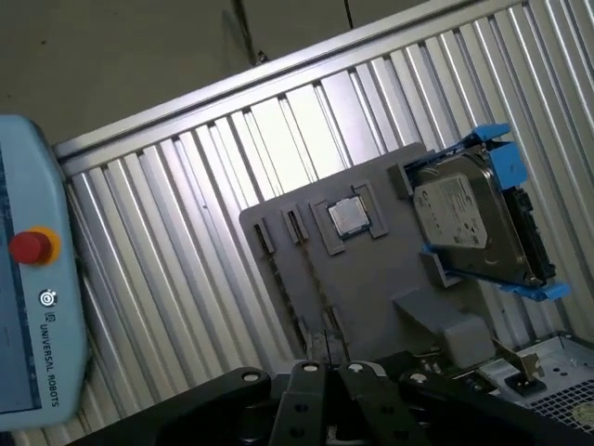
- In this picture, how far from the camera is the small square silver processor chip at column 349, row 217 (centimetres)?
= 36.5
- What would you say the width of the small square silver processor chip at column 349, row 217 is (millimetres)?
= 33
